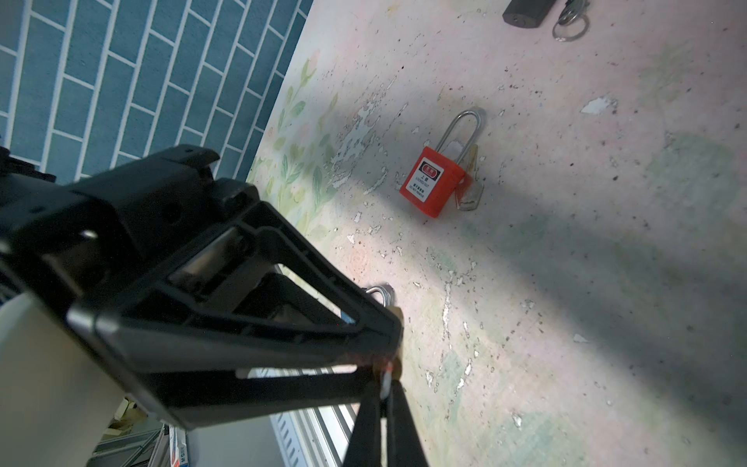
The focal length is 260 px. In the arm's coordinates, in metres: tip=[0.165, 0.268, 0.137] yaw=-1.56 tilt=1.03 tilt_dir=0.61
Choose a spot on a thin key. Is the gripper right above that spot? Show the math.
Thin key: at (386, 380)
Spot straight below the gripper: (502, 367)
Gap right in the picture ≈ 0.007 m, ignoring height (the point only appears left of the landing spot because of the viewpoint)
Gap up in the picture ≈ 0.006 m, ignoring height (the point only appears below the landing spot because of the viewpoint)
Picture right, in the arm's axes = (cos(yaw), sin(yaw)) = (cos(-1.56), sin(-1.56)) = (0.011, -1.000)
Picture up, in the arm's axes = (-sin(yaw), cos(yaw)) = (1.000, 0.011)
Move = gap right × picture right + gap up × picture up = 0.007 × (0.011, -1.000) + 0.006 × (1.000, 0.011) = (0.006, -0.007) m
Goal = tip + move = (0.165, 0.268) + (0.006, -0.007) = (0.171, 0.261) m
Length of the move = √(0.006² + (-0.007)²) = 0.009 m
Lined up (within 0.02 m)? 0.009 < 0.02, so yes
